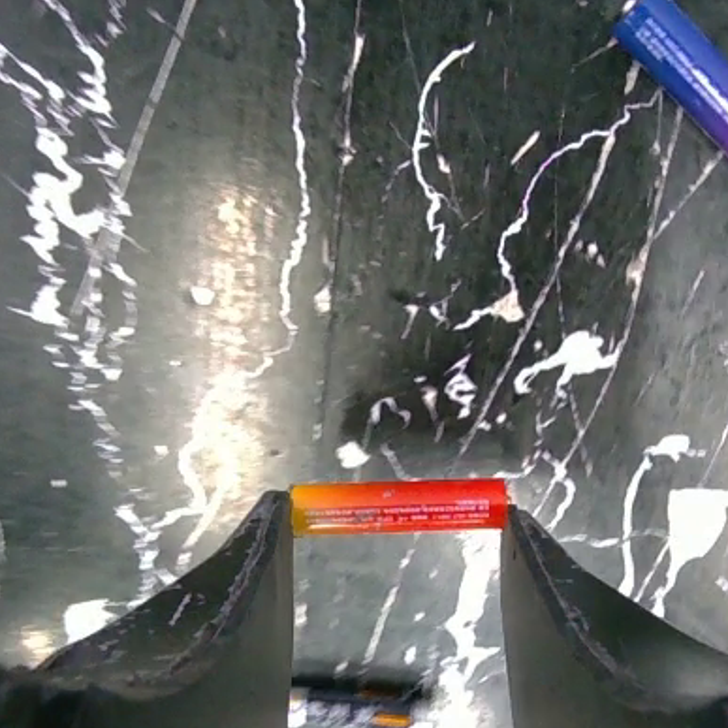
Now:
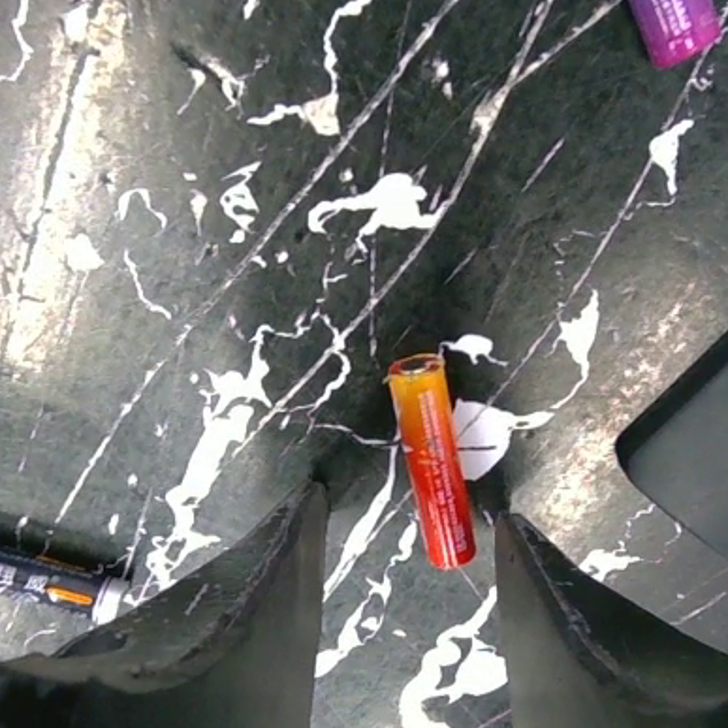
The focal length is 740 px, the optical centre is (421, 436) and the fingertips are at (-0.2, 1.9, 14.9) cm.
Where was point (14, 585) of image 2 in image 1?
[348, 720]
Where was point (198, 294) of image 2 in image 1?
[443, 462]
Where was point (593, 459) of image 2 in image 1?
out of view
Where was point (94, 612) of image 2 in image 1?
out of view
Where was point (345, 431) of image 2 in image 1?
[580, 541]
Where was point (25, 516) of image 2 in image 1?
[344, 661]
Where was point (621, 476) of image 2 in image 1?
out of view
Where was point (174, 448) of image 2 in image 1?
[445, 585]
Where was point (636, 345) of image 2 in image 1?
out of view
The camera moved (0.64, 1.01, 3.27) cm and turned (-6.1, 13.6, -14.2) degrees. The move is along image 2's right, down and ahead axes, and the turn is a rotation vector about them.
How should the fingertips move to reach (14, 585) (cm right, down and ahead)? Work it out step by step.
Same point in image 1: (348, 720)
Lens distortion: small
With the camera's turn undone = (348, 720) rotated by (6.1, -13.6, 14.2) degrees = (109, 599)
Parallax in x = 109 - 14 = 95 px
Pixels from centre = 109 - 421 = -312 px
Depth = (focal length × move right - pixels from centre × move ahead) / parallax = (740 × 0.64 - (-312) × 3.27) / 95 = (473.6 - (-1020.24)) / 95 = 1493.84 / 95 = 15.7 cm
Right of the camera = (x - centre x) × depth / focal length = (14 - 421) × 15.7 / 740 = -8.6 cm
Down from the camera = (y - centre y) × depth / focal length = (585 - 436) × 15.7 / 740 = 3.2 cm
Offset = (right, down, depth) - fingertips = (-8.6, 3.2, 15.7) - (-0.2, 1.9, 14.9) = (-8.4, 1.3, 0.8) cm
Would the fingertips close on that exact spot? no
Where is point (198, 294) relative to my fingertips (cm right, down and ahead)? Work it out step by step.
Same point in image 1: (443, 462)
Lens distortion: small
With the camera's turn undone = (443, 462) rotated by (6.1, -13.6, 14.2) degrees = (269, 366)
Parallax in y = 366 - 294 = 72 px
Pixels from centre = 366 - 436 = -70 px
Depth = (focal length × move down - pixels from centre × move ahead) / parallax = (740 × 1.01 - (-70) × 3.27) / 72 = (747.4 - (-228.9)) / 72 = 976.3 / 72 = 13.6 cm
Right of the camera = (x - centre x) × depth / focal length = (198 - 421) × 13.6 / 740 = -4.1 cm
Down from the camera = (y - centre y) × depth / focal length = (294 - 436) × 13.6 / 740 = -2.6 cm
Offset = (right, down, depth) - fingertips = (-4.1, -2.6, 13.6) - (-0.2, 1.9, 14.9) = (-3.9, -4.5, -1.3) cm
Would the fingertips close on that exact spot? no
